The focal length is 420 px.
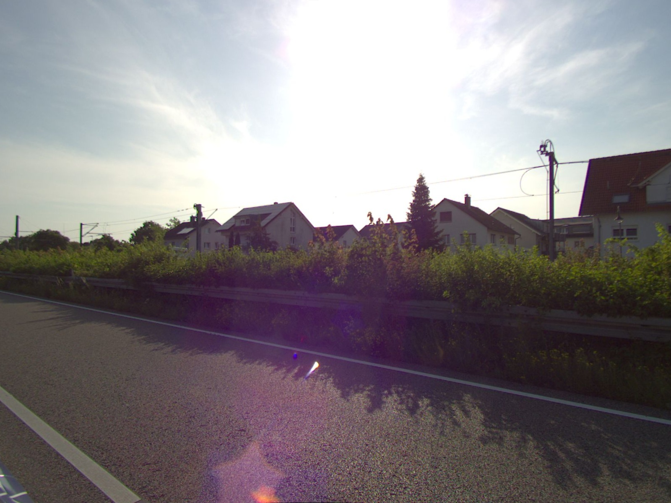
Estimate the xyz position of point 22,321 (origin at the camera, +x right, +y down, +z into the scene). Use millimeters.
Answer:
(-7630, 1646, 9836)

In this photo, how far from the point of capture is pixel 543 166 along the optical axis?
2118 cm

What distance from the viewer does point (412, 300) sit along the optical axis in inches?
259

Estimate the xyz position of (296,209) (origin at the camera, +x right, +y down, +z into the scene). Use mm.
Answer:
(-6106, -6419, 65254)

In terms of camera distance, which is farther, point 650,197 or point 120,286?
point 650,197

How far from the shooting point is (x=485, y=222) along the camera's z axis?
51199mm

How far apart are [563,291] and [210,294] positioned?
7.50 meters

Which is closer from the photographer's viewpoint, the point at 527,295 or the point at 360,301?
the point at 527,295

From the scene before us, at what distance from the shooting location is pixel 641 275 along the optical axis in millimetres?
5367

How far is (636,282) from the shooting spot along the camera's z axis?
5045 millimetres

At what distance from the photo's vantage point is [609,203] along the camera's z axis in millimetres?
35027

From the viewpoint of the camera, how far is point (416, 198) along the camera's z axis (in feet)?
139

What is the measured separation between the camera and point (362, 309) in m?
7.18

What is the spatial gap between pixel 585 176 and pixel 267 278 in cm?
3866

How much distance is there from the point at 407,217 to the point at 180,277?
113 ft

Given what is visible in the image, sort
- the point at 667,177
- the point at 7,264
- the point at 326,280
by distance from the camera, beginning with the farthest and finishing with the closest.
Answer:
1. the point at 667,177
2. the point at 7,264
3. the point at 326,280

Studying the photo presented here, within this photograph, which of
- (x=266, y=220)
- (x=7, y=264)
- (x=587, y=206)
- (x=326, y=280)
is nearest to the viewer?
(x=326, y=280)

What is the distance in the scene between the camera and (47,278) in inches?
691

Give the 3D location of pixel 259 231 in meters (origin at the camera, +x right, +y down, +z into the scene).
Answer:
(-10.26, -2.71, 56.20)

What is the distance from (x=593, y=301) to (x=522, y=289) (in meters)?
0.97

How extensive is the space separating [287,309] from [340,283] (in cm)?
148

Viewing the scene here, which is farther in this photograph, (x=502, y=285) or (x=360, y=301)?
(x=360, y=301)

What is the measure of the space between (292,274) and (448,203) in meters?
46.5
